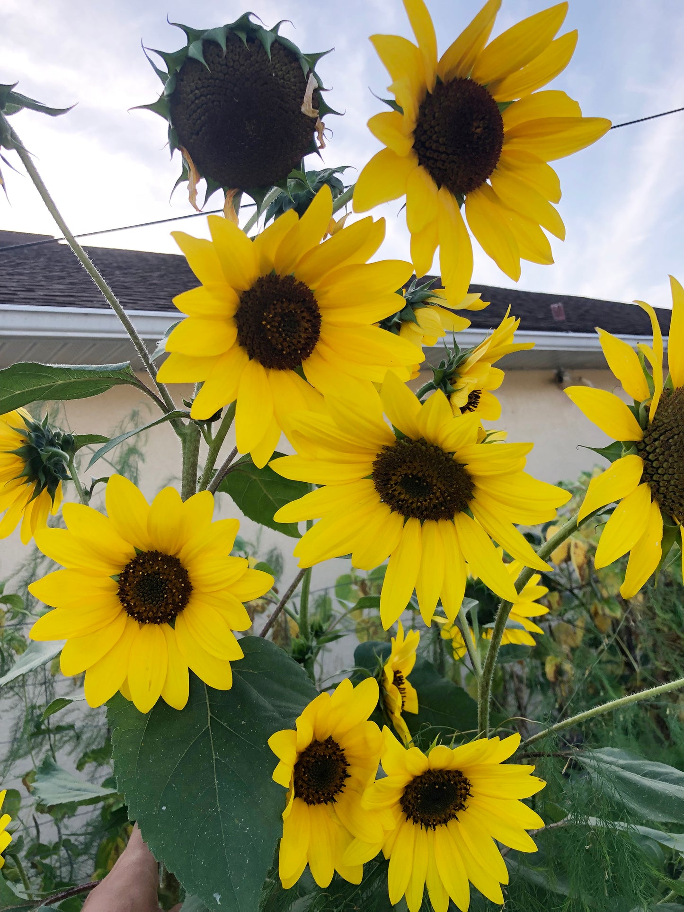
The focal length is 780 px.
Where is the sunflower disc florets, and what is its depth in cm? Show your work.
Position in the image: (240, 108)
Opposite edges: (223, 25), (258, 202)
Size in the image = √((258 − 223)² + (202 − 25)²) = 180 px
Physical size ≈ 8.4 cm
Distance from the camera = focal length × physical size ÷ size in the image = 780 × 8.4 ÷ 180 = 36.4 cm
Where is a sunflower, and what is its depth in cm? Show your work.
Position in the image: (413, 494)
Opposite edges: (290, 437), (547, 565)
Size in the image = √((547 − 290)² + (565 − 437)²) = 287 px
Physical size ≈ 12.7 cm
Distance from the camera = focal length × physical size ÷ size in the image = 780 × 12.7 ÷ 287 = 34.5 cm
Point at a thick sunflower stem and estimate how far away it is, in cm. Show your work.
Position in the image: (96, 274)
Opposite edges: (11, 132), (181, 430)
Size in the image = √((181 − 11)² + (430 − 132)²) = 343 px
Physical size ≈ 16.9 cm
Distance from the camera = focal length × physical size ÷ size in the image = 780 × 16.9 ÷ 343 = 38.4 cm
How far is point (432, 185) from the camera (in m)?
0.314
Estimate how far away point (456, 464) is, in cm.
34.3
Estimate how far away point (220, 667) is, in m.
0.362
